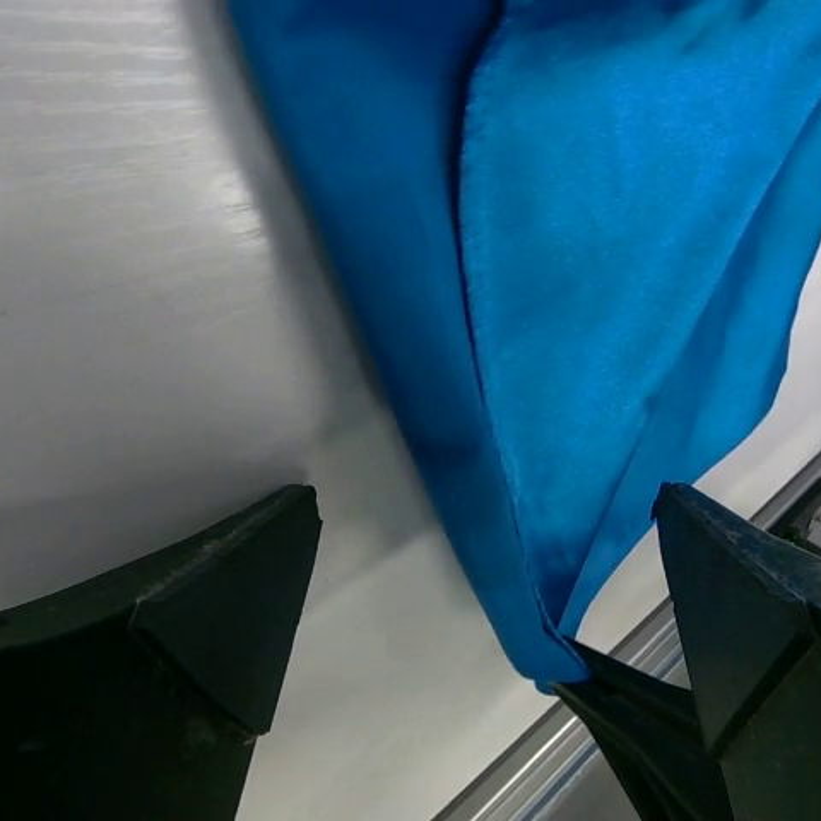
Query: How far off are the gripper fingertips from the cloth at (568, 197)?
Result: The gap is 71 mm.
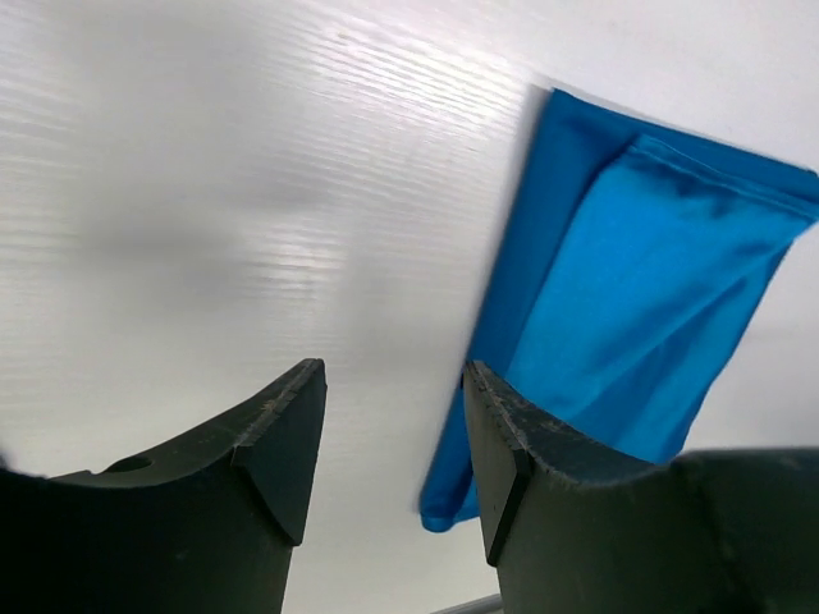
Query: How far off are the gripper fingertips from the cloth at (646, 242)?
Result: The gap is 193 mm.
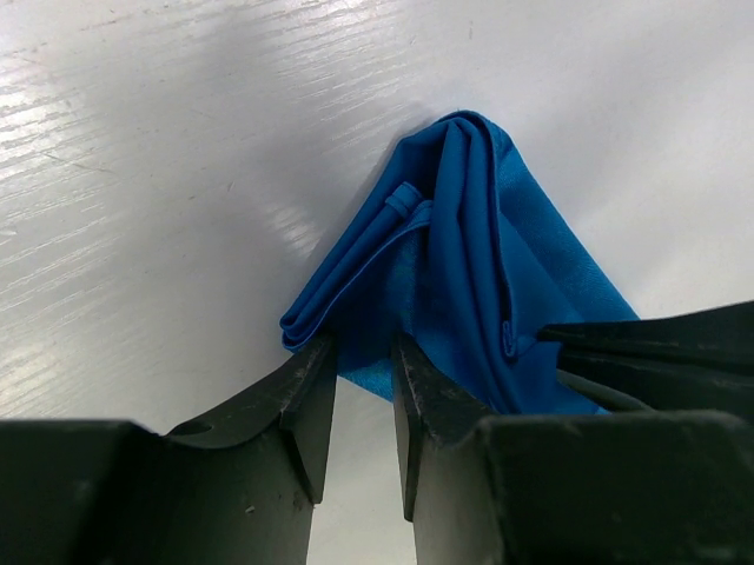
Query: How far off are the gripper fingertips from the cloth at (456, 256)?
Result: The gap is 41 mm.
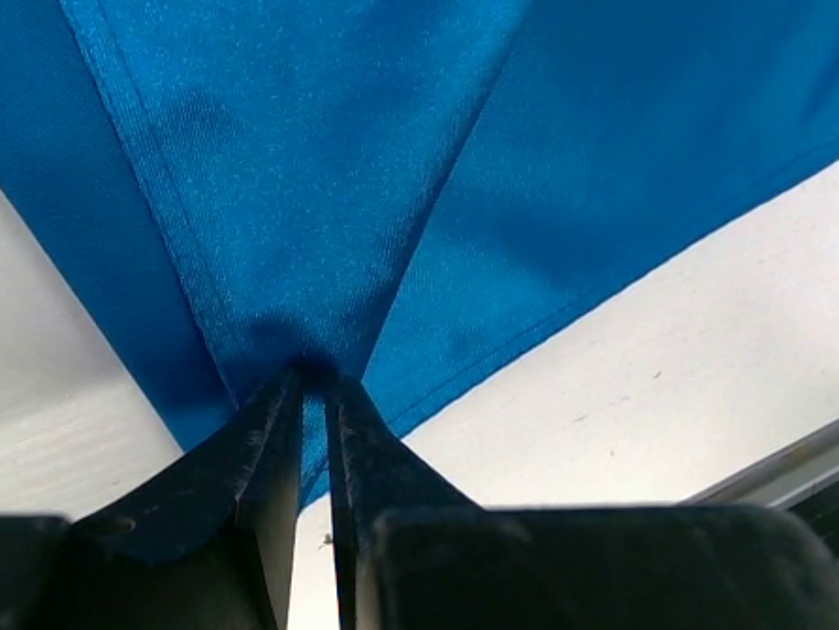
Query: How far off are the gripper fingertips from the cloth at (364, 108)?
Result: The gap is 57 mm.
